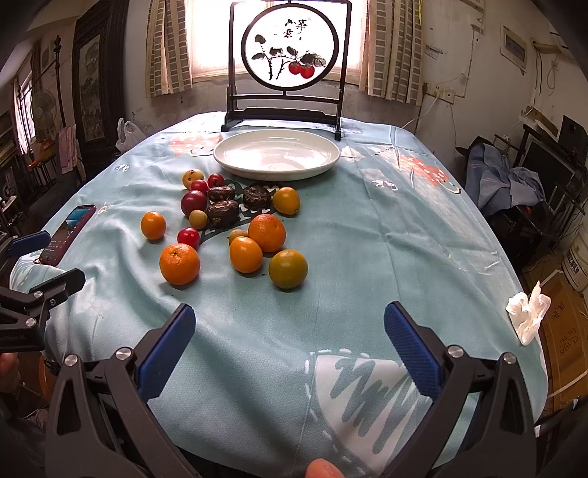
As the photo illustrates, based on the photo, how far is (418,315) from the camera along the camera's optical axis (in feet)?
0.654

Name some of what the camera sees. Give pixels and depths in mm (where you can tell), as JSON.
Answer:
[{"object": "empty white plate", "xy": [276, 154], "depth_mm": 464}, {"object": "dark red plum", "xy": [194, 202], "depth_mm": 292}, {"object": "crumpled tissue", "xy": [527, 313]}, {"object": "phone", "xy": [68, 230]}, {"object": "dark stand", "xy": [290, 63], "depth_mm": 513}]

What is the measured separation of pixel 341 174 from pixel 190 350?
387mm

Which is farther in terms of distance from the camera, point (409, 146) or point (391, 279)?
point (409, 146)

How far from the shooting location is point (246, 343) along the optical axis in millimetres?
161

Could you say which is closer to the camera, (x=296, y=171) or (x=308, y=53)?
(x=296, y=171)

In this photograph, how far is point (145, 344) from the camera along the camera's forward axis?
68 millimetres

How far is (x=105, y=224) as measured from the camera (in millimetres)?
281

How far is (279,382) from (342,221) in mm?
230

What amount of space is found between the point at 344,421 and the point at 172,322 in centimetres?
13.2

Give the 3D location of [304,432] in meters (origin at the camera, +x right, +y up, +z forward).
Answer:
(0.009, -0.130, 0.111)

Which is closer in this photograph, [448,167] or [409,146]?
[409,146]

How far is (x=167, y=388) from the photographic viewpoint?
0.133m

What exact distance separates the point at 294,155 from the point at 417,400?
47.3cm

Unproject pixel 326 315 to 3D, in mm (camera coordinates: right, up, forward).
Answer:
(34, -71, 203)

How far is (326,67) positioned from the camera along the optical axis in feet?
1.611

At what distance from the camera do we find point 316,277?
23.8 cm

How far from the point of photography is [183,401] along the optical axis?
0.417 ft
